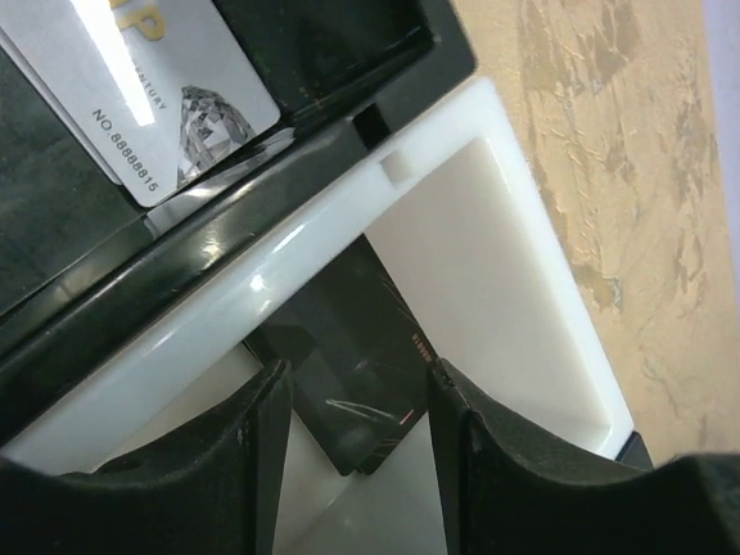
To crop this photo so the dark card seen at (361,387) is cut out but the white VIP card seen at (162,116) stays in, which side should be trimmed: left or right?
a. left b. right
b.
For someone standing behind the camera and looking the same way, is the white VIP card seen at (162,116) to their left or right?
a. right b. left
b.
